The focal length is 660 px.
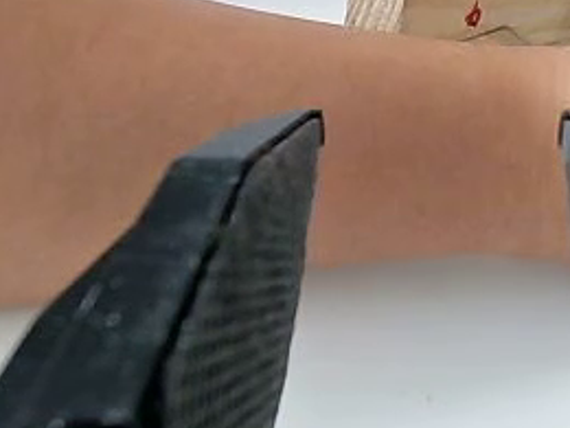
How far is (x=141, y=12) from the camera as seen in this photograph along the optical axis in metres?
0.148

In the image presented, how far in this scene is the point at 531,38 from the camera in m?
0.256

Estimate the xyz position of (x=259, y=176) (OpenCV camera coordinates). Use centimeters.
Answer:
(-0.3, -0.4, 7.6)

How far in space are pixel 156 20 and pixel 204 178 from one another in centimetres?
8.5

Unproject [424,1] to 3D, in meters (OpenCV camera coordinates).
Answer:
(0.044, -0.070, 0.209)

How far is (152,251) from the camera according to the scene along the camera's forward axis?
68 millimetres

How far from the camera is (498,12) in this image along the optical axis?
23.4 cm

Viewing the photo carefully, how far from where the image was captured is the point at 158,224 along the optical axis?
0.230 feet

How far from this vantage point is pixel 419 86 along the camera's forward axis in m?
0.154

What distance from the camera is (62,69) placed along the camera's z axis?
0.468 ft

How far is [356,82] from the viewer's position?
0.151 meters

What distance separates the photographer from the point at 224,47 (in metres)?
0.148

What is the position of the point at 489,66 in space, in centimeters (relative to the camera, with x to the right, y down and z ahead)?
(5.1, -3.7, 15.9)
